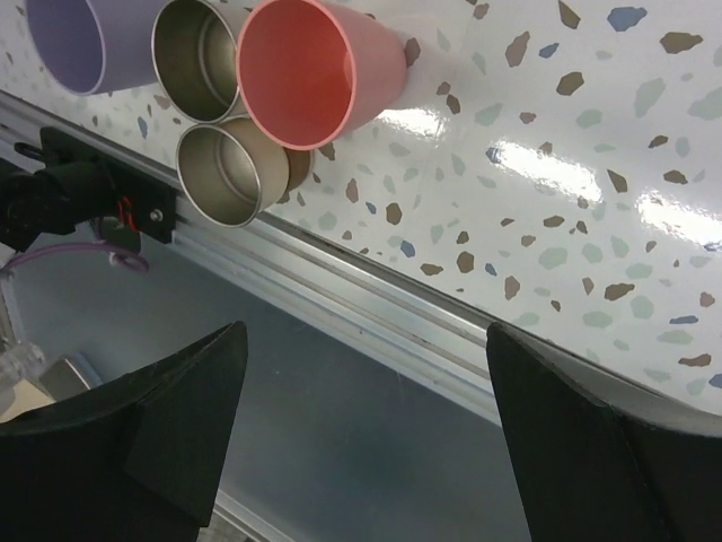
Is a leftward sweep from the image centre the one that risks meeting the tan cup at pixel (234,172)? yes
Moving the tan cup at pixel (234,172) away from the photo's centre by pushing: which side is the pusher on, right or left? right
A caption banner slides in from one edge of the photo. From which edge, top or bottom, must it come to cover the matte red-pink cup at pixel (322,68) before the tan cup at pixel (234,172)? top
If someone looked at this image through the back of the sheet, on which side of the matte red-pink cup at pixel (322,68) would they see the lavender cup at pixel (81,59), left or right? right
